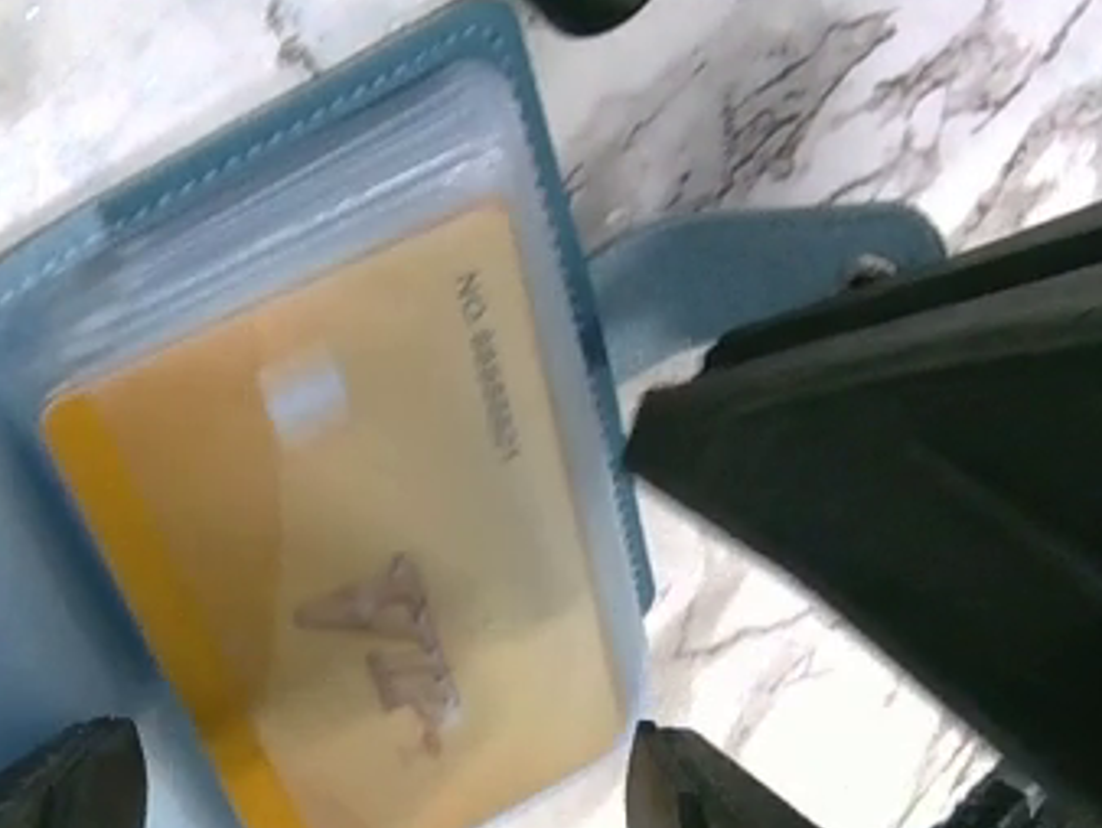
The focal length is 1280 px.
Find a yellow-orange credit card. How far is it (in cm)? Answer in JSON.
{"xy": [324, 497], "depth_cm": 14.4}
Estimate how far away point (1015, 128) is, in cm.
23.6
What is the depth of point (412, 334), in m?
0.139
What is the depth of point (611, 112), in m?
0.177
